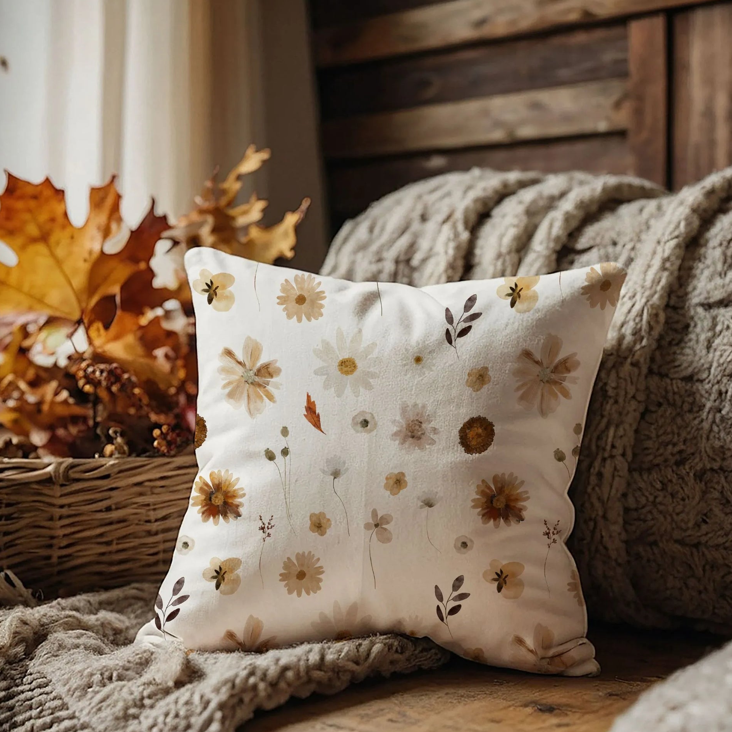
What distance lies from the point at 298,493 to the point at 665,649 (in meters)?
0.41

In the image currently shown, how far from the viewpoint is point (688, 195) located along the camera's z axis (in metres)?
0.91

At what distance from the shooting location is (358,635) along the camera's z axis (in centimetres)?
72

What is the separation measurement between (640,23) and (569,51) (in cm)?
13

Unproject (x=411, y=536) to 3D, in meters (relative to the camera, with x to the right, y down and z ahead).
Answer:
(0.04, 0.15, 0.69)

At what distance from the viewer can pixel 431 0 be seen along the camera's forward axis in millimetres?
1589

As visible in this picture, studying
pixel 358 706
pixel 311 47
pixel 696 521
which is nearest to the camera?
pixel 358 706

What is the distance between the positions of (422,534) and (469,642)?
0.11 metres

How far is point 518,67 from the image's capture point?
1.52m

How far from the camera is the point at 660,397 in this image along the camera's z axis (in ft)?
2.64

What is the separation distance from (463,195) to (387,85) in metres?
0.72

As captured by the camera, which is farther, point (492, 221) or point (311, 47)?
point (311, 47)

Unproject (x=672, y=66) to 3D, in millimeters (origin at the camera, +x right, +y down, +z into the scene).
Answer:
(516, -505, 1374)

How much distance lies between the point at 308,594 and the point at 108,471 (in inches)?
11.6

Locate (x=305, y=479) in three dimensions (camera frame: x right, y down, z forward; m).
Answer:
(-0.05, 0.10, 0.71)

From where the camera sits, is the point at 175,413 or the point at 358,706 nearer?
the point at 358,706

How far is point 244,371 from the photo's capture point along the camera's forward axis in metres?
0.76

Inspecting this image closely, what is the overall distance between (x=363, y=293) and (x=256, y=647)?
1.09 ft

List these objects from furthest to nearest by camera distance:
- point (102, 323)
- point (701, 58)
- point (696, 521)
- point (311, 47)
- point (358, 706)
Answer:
point (311, 47) → point (701, 58) → point (102, 323) → point (696, 521) → point (358, 706)

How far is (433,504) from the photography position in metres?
0.69

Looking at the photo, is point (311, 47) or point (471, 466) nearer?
point (471, 466)

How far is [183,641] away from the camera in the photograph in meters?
0.72

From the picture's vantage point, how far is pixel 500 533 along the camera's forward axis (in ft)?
2.30
